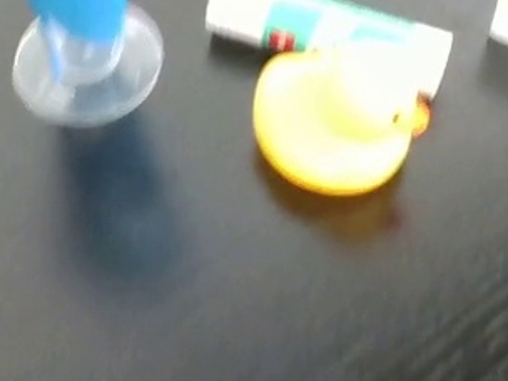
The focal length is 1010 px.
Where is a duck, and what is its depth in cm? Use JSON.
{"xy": [336, 111], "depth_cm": 30.7}
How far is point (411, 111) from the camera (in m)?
0.305
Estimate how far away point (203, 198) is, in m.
0.326
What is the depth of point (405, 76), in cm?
30.4
